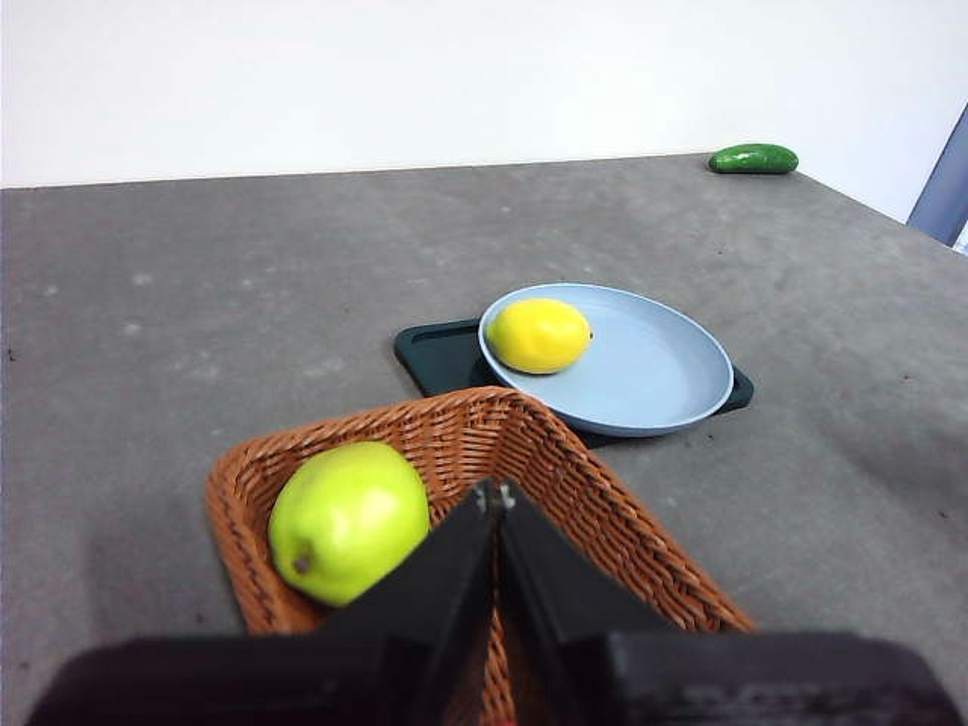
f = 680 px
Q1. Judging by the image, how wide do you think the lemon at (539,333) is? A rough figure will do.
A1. 6 centimeters

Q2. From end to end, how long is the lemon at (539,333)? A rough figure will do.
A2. 8 centimeters

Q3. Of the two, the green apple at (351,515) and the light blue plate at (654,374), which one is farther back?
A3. The light blue plate

